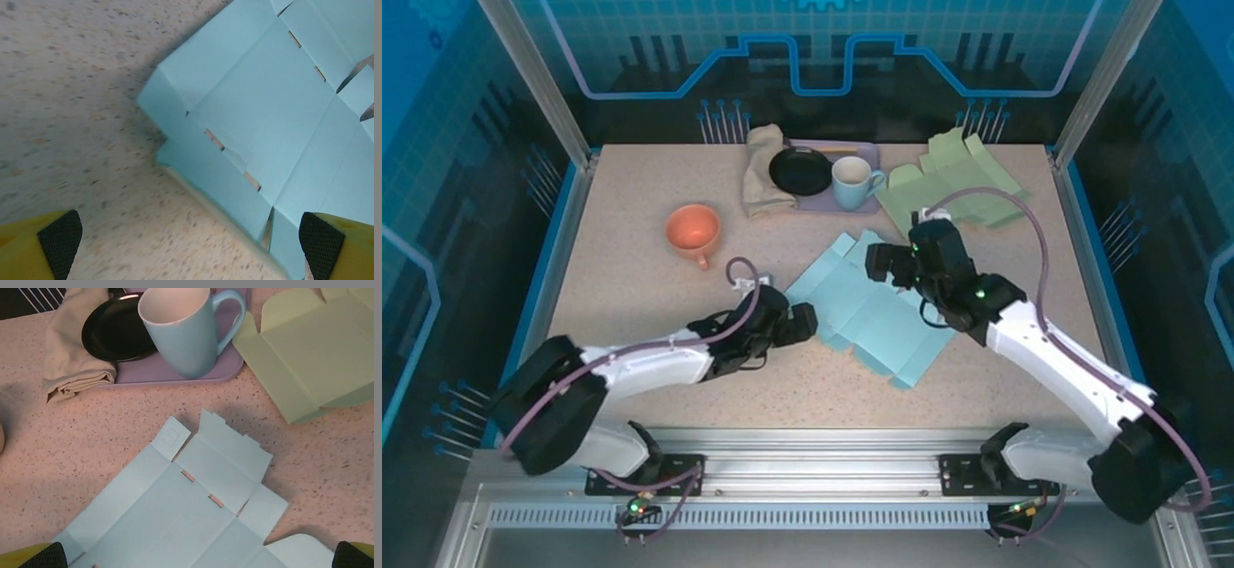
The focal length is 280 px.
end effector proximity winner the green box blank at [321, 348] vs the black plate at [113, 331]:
The green box blank
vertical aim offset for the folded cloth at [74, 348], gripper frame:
Up 29 mm
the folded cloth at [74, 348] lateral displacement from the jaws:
Left 193 mm
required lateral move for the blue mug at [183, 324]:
Left
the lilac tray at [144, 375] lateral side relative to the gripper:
Left
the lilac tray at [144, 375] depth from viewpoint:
405 mm
